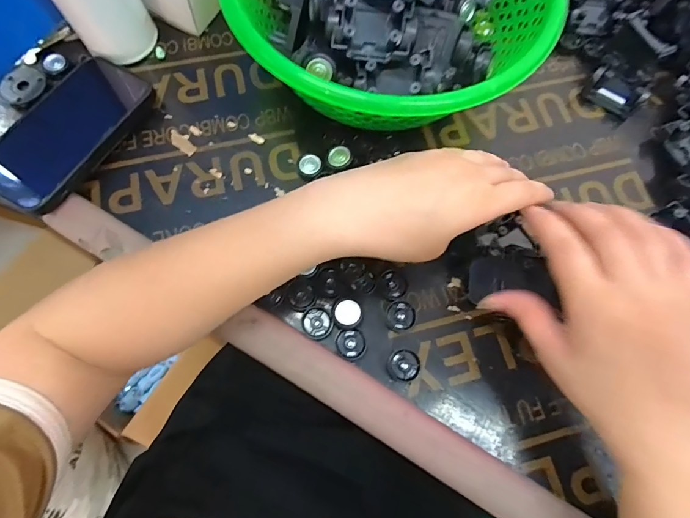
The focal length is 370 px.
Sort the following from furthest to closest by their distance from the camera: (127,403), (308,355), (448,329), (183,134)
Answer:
(127,403)
(183,134)
(448,329)
(308,355)

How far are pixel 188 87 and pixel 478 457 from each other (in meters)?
0.39

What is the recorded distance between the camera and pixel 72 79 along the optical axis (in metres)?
0.33

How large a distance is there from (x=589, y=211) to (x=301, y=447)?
1.008 ft

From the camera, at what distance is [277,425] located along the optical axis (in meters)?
0.36

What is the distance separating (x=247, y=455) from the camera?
0.35 meters

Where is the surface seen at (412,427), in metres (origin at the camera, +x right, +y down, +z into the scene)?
(0.048, 0.120, 0.272)

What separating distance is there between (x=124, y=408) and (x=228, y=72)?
79.5 centimetres

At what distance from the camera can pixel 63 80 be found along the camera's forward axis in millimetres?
329

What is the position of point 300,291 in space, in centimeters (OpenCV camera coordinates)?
(-3.5, 2.5, 29.6)

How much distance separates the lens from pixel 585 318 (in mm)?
208

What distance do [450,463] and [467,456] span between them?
0.048ft

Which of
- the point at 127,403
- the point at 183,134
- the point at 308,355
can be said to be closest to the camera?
the point at 308,355

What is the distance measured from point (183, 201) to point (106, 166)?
0.239 ft

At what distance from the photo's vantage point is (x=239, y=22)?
0.25 meters

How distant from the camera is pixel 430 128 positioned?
0.34 m

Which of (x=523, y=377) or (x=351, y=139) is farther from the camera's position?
(x=351, y=139)

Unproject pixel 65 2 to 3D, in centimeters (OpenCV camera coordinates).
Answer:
(-22.5, -20.6, 28.9)

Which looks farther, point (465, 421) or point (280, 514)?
point (280, 514)

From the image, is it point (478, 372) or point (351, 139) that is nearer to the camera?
point (478, 372)

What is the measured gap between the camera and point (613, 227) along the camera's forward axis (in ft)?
0.71

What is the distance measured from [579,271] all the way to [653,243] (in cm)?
4.4

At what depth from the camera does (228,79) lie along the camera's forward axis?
35.2cm
